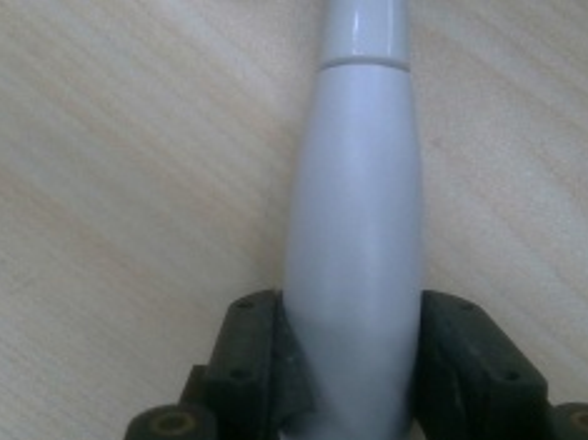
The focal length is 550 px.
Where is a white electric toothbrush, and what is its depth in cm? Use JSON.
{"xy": [354, 248], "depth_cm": 8.1}
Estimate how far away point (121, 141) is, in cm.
11.2
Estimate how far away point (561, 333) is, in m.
0.116
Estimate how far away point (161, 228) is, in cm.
11.5
